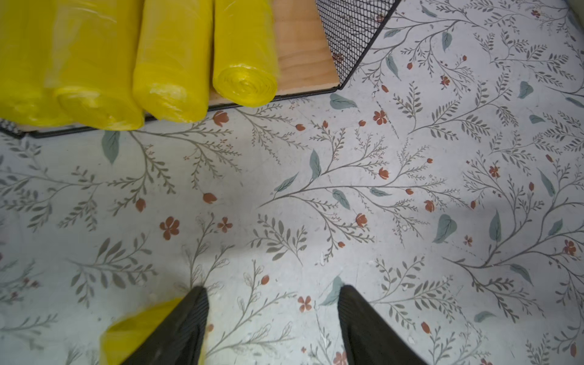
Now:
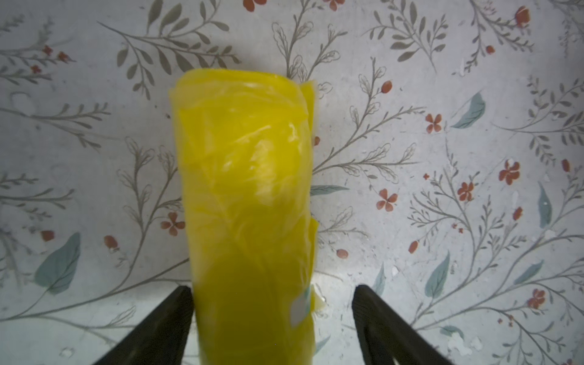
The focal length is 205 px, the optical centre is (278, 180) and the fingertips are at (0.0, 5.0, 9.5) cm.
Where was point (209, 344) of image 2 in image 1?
out of view
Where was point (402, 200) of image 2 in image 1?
out of view
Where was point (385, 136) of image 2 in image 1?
[266, 318]
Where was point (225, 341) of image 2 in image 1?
out of view
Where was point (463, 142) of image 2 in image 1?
[332, 317]
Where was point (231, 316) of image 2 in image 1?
out of view
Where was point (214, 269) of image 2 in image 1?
out of view
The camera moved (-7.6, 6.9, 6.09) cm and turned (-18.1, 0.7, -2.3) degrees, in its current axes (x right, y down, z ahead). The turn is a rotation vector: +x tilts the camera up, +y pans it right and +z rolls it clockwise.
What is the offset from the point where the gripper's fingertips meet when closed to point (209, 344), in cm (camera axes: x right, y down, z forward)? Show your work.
In image 1: out of view, so can't triangulate
Depth ≈ 7.9 cm
Right of the camera ≈ -2.6 cm
Down from the camera ≈ 5.9 cm
From the fingertips = (right, down, depth) − fingertips = (-2.6, 5.9, 7.9) − (0.0, 5.0, 9.5) = (-2.6, 0.9, -1.6) cm
Between the fingers? maybe
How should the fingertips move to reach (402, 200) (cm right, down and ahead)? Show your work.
In image 1: out of view, so can't triangulate
Depth ≈ 12.3 cm
Right of the camera = (x − centre x) × depth / focal length = (402 − 278) × 12.3 / 205 = 7.4 cm
Down from the camera = (y − centre y) × depth / focal length = (200 − 180) × 12.3 / 205 = 1.2 cm
From the fingertips = (right, down, depth) − fingertips = (7.4, 1.2, 12.3) − (0.0, 5.0, 9.5) = (7.4, -3.8, 2.8) cm
Between the fingers? no
